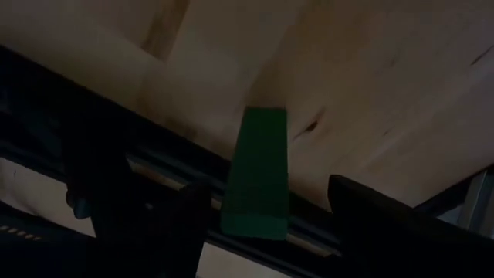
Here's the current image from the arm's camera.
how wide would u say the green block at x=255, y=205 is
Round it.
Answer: 2 centimeters.
